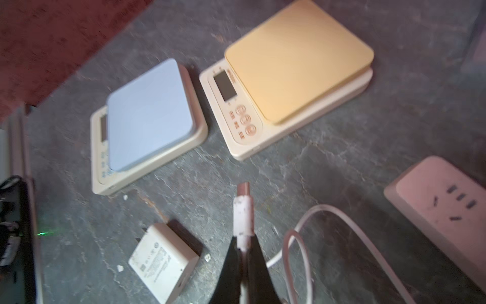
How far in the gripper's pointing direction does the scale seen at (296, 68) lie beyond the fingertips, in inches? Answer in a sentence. The scale seen at (296, 68) lies ahead of the gripper tips, along the gripper axis, by 5.6in.
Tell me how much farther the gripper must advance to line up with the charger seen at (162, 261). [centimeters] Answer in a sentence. The forward offset of the charger seen at (162, 261) from the gripper's fingertips along the gripper's pointing direction is 4.3cm.
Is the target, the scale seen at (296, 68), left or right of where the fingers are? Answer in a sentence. Relative to my fingers, the scale seen at (296, 68) is on my right.
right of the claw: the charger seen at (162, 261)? nope
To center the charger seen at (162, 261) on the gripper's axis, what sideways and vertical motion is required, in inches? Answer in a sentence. Aligning the claw with the charger seen at (162, 261) in the tool frame takes 3.1in left and 3.3in down.
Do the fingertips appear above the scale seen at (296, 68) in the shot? Nope.
